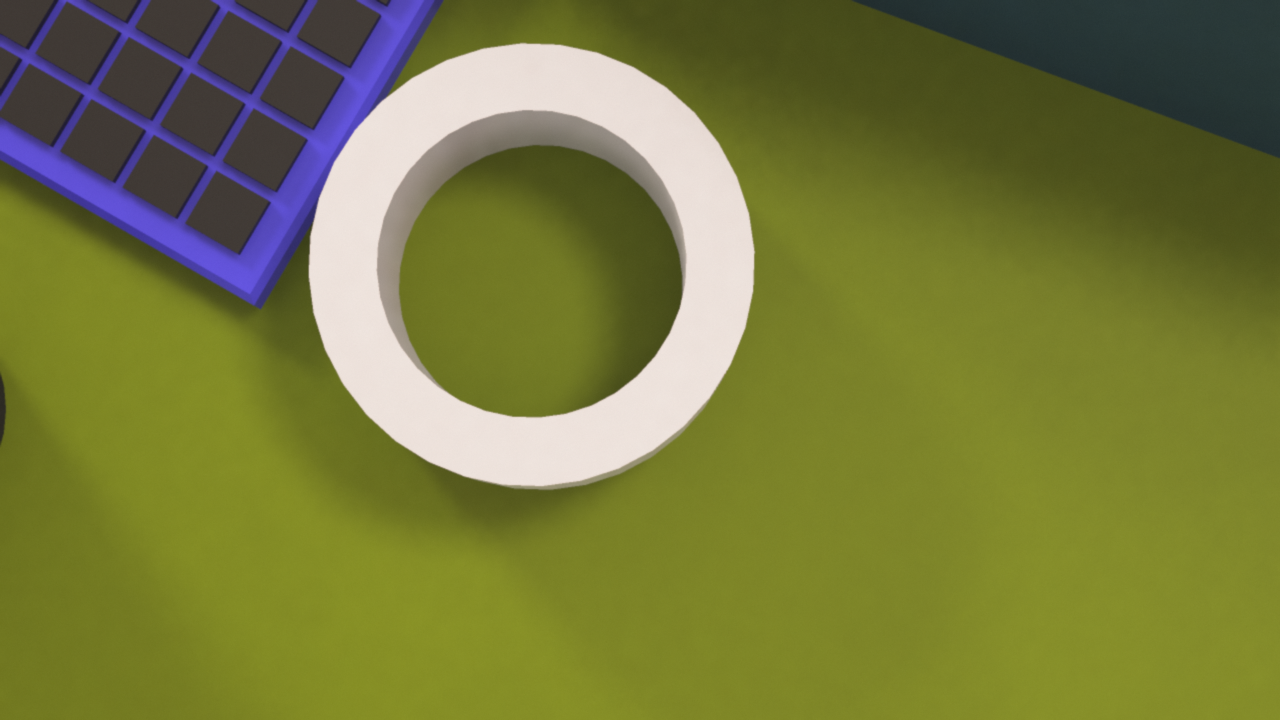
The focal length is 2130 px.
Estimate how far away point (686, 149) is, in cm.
52.3
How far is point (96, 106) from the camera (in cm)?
55.6
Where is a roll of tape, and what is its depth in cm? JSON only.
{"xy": [471, 129], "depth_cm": 53.2}
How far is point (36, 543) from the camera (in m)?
0.564
